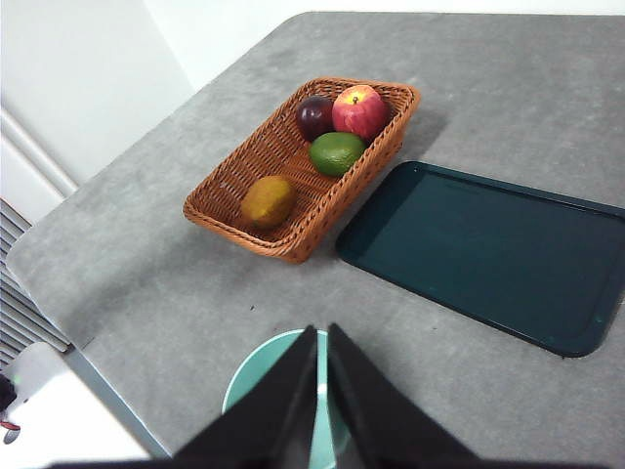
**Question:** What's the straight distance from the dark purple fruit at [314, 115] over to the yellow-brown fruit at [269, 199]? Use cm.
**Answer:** 14.1

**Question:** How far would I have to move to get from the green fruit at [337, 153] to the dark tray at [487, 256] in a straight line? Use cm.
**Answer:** 20.5

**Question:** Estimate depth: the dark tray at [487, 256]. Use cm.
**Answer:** 43.0

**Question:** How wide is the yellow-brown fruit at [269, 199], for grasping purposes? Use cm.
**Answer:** 5.6

